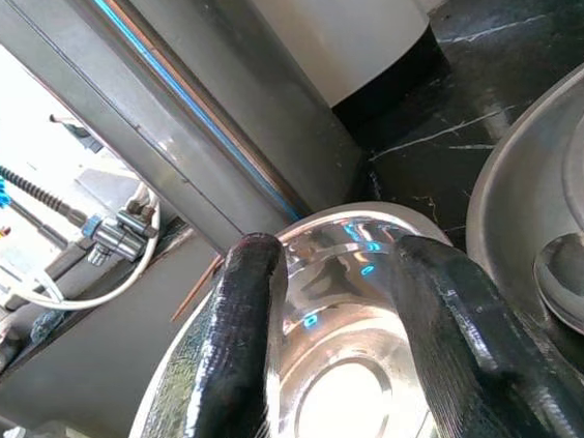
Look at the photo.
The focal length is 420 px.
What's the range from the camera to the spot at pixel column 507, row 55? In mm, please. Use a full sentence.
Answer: The estimated depth of the spot at pixel column 507, row 55 from the camera is 309mm.
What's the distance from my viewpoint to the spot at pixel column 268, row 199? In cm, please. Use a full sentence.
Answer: The camera is separated from the spot at pixel column 268, row 199 by 26.7cm.
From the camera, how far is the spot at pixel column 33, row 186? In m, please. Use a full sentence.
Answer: The spot at pixel column 33, row 186 appears at a camera distance of 0.375m.
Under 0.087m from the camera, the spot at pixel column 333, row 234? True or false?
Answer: False
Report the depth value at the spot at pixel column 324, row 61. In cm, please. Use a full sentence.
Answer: The camera sees the spot at pixel column 324, row 61 at a depth of 35.1cm.
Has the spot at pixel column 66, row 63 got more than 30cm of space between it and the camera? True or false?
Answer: False
